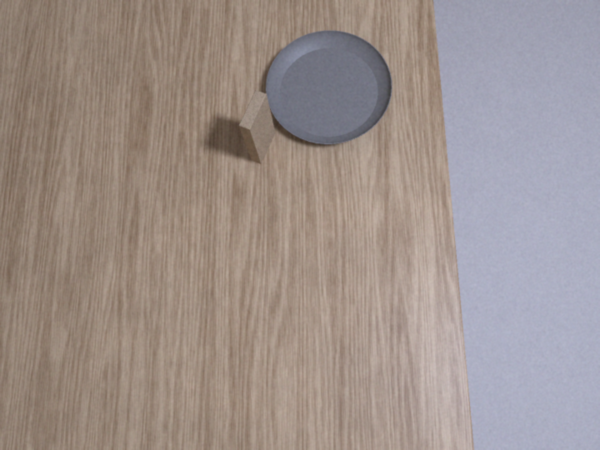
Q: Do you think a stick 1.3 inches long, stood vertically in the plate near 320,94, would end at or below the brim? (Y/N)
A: N
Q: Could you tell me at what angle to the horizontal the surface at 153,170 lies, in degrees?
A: 0
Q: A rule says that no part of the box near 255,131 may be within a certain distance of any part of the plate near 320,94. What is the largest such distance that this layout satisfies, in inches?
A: 0.4
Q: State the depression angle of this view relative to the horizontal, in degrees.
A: 75
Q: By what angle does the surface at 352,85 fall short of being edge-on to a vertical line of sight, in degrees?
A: 90
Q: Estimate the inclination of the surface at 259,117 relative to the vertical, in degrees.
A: 1
